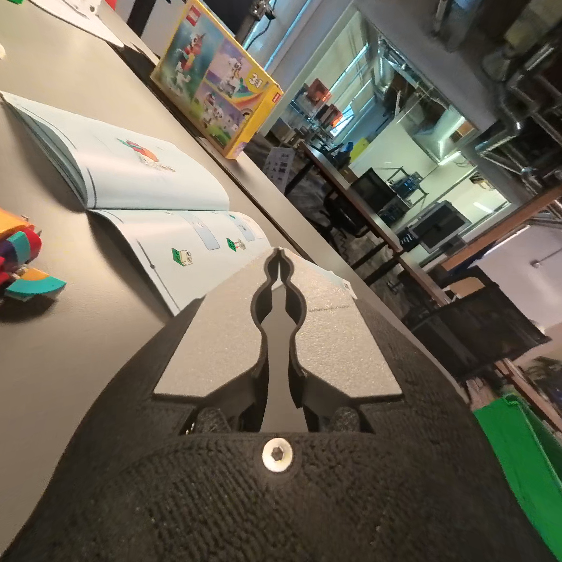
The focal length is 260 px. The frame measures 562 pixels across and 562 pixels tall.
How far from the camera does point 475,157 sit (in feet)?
15.73

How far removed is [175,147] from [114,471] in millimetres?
377

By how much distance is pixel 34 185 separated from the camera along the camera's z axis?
0.17 m

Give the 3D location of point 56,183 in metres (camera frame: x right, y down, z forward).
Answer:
(-0.160, -0.069, 0.183)

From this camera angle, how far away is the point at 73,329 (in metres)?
0.14

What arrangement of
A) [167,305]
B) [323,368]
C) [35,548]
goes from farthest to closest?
[167,305]
[323,368]
[35,548]

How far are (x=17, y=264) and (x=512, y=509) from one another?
18.9cm

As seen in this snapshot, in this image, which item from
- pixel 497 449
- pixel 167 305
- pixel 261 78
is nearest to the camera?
pixel 167 305

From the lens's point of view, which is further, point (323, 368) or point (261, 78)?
point (261, 78)

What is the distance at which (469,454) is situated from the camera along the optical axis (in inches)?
2.16

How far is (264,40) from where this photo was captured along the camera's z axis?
157.80 inches

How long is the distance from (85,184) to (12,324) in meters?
0.11

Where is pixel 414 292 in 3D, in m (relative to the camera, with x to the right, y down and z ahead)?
(1.108, 0.093, 2.193)

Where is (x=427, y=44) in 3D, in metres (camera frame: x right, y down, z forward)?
(2.174, -3.525, 3.805)

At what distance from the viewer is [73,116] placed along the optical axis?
9.45 inches

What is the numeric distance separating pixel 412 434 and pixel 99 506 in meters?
0.06

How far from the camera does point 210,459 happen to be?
5.1cm

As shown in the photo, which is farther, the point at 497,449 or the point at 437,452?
the point at 497,449

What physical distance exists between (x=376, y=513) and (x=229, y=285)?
7.9 centimetres

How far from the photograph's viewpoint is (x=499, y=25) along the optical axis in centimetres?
309.3

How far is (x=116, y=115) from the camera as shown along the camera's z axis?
0.30 meters

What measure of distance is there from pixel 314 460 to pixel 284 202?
0.54m
